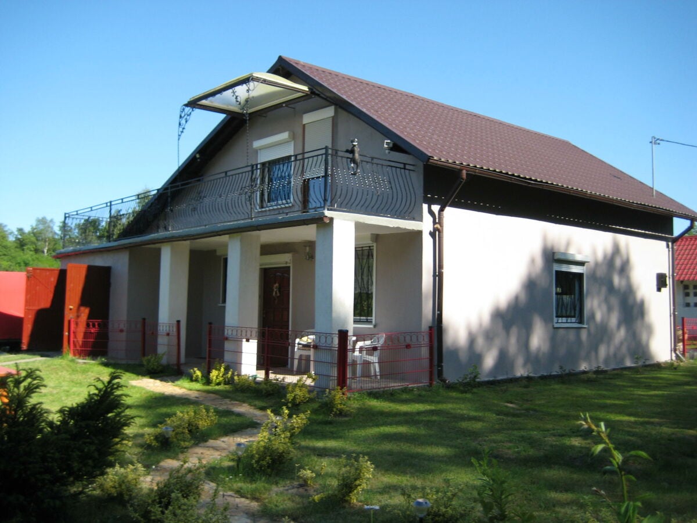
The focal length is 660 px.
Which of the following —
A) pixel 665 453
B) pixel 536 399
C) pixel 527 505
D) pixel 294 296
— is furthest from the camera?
pixel 294 296

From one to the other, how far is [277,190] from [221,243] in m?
1.93

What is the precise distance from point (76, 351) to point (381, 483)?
11.0 m

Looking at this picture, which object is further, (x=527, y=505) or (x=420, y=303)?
(x=420, y=303)

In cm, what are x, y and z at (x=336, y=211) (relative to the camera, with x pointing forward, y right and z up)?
(1018, -19, 77)

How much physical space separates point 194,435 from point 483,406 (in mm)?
4168

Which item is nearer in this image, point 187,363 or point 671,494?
point 671,494

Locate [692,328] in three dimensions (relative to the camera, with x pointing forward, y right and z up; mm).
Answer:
(19875, 10415, -2016)

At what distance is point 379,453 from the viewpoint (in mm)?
6961

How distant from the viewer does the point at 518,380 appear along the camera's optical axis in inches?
484

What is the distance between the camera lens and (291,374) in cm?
1200

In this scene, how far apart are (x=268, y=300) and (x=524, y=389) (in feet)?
20.0

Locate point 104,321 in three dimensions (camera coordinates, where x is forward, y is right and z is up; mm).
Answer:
(15422, -5732, -1414)

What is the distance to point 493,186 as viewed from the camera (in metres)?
12.4

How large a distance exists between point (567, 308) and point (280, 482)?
30.9 feet

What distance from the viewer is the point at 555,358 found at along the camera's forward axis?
13.3m

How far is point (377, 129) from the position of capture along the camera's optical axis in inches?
442

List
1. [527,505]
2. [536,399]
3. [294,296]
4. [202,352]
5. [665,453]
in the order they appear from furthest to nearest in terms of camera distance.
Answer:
[202,352]
[294,296]
[536,399]
[665,453]
[527,505]

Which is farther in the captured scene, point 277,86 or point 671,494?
point 277,86

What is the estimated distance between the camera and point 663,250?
16781 mm

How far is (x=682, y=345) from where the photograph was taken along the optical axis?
17375 mm

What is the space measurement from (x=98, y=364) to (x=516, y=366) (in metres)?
8.53

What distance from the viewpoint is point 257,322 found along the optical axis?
13.4 meters
